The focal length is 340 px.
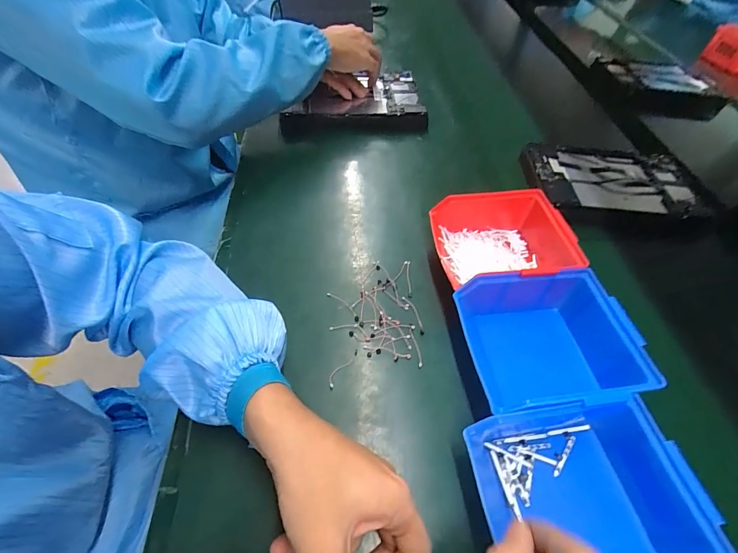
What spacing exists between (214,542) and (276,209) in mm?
361

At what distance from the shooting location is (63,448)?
0.273m

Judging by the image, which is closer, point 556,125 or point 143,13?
point 143,13

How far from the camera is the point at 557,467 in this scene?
289mm

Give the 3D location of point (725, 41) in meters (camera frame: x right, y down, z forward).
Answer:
(0.840, -0.553, 0.813)

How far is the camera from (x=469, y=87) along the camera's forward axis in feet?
2.193

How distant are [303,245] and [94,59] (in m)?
0.283

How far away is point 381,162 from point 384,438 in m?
0.386

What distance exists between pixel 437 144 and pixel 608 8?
1239 millimetres

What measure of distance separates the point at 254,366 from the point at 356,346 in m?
0.122

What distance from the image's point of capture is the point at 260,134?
56.8cm

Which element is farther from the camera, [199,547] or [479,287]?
[479,287]

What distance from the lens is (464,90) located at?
65.8 centimetres

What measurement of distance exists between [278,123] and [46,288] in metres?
0.426

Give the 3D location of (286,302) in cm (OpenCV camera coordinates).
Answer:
(-8.8, 2.8, 36.7)

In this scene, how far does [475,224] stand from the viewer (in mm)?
429

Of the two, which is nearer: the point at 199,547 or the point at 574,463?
the point at 199,547

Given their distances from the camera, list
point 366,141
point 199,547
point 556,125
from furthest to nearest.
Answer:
1. point 556,125
2. point 366,141
3. point 199,547

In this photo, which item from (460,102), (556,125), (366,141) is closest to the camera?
(366,141)

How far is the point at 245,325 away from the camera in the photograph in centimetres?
26.2

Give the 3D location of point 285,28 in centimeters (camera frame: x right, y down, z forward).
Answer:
(-10.8, -32.2, 44.7)

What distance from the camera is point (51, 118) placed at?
1.550ft

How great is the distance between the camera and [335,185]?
1.653ft
